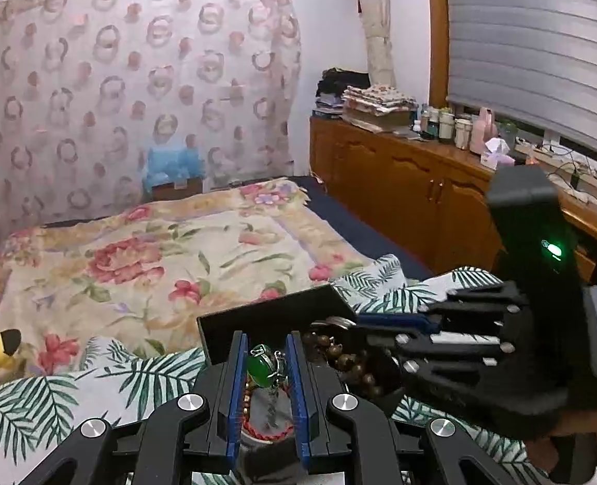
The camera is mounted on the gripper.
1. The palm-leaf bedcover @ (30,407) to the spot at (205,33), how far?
Approx. 201 cm
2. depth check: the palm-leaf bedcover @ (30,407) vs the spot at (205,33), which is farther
The spot at (205,33)
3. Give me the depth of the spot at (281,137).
Approx. 208 cm
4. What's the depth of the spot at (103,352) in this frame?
Approx. 53 cm
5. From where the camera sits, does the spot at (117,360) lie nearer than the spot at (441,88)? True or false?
True
